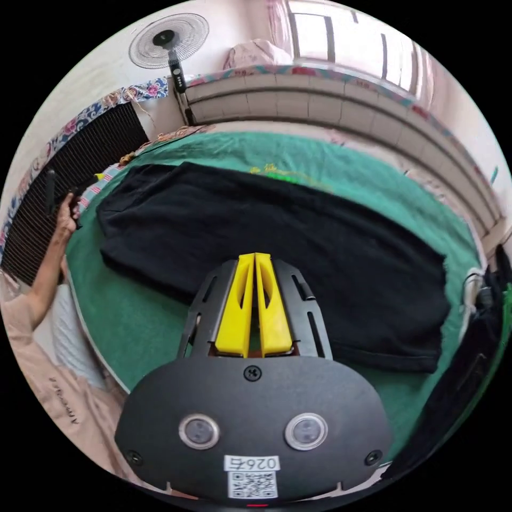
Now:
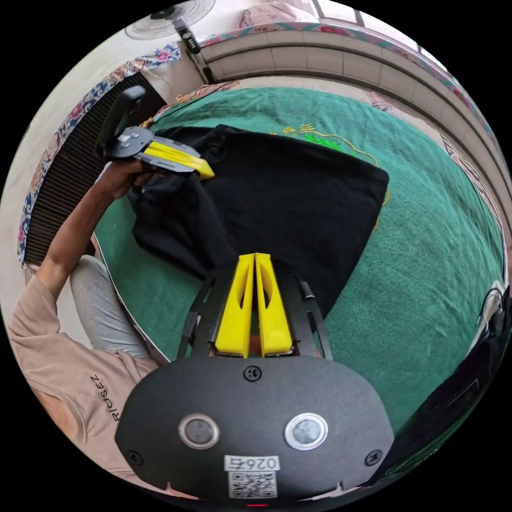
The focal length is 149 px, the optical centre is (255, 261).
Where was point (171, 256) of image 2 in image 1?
[142, 276]
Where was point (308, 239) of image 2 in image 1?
[276, 251]
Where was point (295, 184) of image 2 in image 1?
[261, 207]
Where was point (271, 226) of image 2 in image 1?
[241, 243]
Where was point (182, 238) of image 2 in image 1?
[155, 258]
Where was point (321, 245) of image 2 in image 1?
[289, 255]
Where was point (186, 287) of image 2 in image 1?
[156, 308]
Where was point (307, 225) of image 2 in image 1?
[274, 239]
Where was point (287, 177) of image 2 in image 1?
[254, 202]
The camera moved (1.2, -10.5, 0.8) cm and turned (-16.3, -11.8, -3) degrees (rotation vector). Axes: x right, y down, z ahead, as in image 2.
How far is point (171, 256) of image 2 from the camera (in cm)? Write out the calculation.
In image 1: (142, 276)
Lens distortion: too large to triangulate
Estimated depth ≈ 63.2 cm
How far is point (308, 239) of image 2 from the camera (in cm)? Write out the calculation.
In image 1: (276, 251)
Lens distortion: small
Without the rotation = (276, 251) rotated by (16.3, 11.8, 3) degrees = (313, 207)
Shift in y = 207 - 239 = -32 px
Pixels from centre = 207 - 261 = -54 px
Depth = (focal length × move down - pixels from centre × move ahead) / shift = (149 × (-10.5) - (-54) × 0.8) / (-32) = (-1564.5 - (-43.2)) / (-32) = -1521.3 / (-32) = 47.5 cm
